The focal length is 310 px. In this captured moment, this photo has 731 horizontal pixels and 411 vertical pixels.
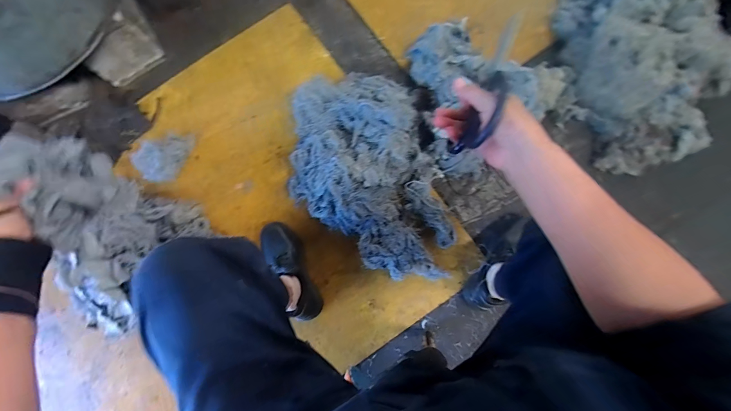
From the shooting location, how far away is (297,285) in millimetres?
741

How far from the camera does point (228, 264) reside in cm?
42.3

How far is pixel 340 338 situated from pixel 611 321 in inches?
24.82

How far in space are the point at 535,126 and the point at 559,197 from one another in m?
0.078

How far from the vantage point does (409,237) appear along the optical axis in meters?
0.784

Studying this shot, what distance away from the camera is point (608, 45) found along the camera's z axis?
79.9 cm

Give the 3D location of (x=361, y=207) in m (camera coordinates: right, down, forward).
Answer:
(-0.010, 0.004, 0.777)

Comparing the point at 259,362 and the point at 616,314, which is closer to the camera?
the point at 616,314

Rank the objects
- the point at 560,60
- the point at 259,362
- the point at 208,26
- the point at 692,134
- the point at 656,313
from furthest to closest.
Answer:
the point at 208,26, the point at 560,60, the point at 692,134, the point at 259,362, the point at 656,313

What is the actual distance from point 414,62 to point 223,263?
2.488 feet

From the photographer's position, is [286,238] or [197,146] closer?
[286,238]

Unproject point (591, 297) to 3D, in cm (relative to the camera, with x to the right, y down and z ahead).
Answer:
(22.2, 9.0, 30.6)

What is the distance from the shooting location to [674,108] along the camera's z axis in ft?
2.552

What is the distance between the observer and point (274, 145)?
0.920m

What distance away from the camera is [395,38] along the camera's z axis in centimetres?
95.3

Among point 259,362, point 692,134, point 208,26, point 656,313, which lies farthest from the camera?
point 208,26

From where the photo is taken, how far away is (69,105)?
0.941 meters

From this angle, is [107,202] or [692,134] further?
[692,134]

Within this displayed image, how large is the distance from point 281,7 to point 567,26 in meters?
0.893

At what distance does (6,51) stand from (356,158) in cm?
81.2

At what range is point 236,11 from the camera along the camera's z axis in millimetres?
1037

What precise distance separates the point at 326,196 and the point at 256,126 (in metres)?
0.339

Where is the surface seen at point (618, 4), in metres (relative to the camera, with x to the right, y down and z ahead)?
(0.678, -0.539, 0.837)
